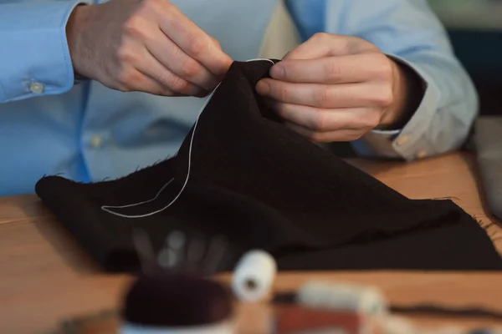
Operator: Planning a pinch grasp: is the shirt cuff seen at (410, 132) narrower than the 140 mm finger gap? (yes/no)
Robot: Yes
Operator: Find the distance between the white thread spool seen at (343, 298) and the white thread seen at (168, 182). I need it in mm.
Robot: Approximately 281 mm
Operator: Range to the shirt cuff seen at (410, 132)? I need it in mm.
Robot: Approximately 1019 mm
Operator: Please estimate the real-world length of the white thread spool seen at (343, 298), taking its longest visible dimension. I need it in mm.
Robot: Approximately 53 mm
